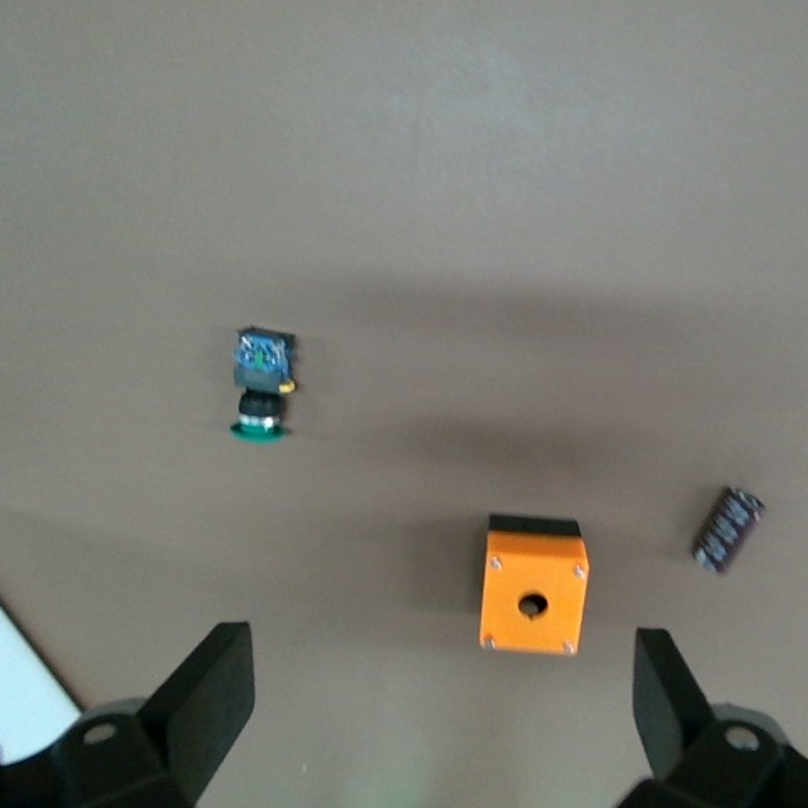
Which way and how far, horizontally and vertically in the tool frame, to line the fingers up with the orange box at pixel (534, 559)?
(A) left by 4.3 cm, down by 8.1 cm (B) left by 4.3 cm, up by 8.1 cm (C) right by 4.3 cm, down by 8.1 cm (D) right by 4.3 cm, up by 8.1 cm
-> (C) right by 4.3 cm, down by 8.1 cm
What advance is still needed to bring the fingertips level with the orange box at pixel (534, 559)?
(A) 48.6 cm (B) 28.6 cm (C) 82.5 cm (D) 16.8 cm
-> (B) 28.6 cm
